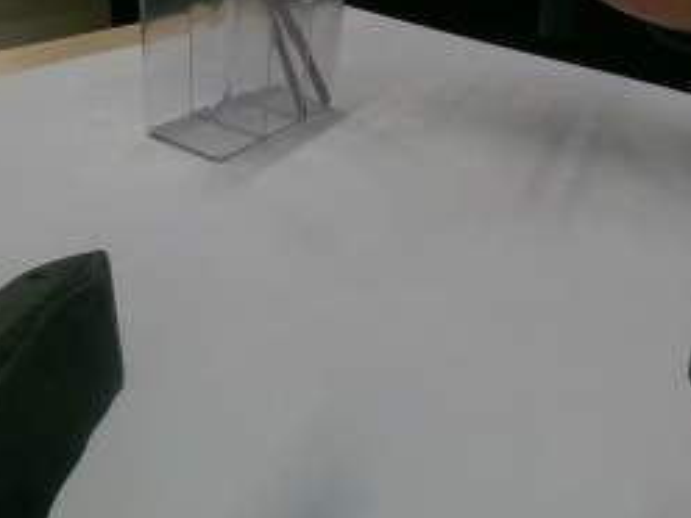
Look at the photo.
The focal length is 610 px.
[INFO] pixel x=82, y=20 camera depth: 155.1 cm.
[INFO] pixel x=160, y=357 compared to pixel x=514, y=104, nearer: Pixel x=160, y=357.
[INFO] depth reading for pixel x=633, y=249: 32.3 cm.
